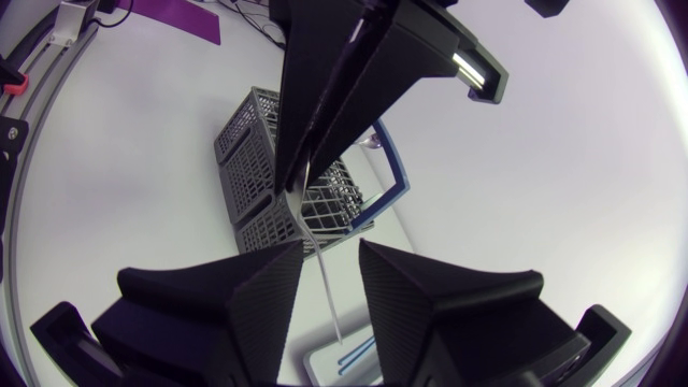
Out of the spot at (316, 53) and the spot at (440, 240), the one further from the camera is the spot at (440, 240).
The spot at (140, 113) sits 0.260 metres from the camera.
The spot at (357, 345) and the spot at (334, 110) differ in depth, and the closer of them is the spot at (334, 110).
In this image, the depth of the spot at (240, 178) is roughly 0.294 metres.
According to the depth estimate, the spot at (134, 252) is 0.179 metres from the camera.
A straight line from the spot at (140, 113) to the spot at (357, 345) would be 0.485 metres long.
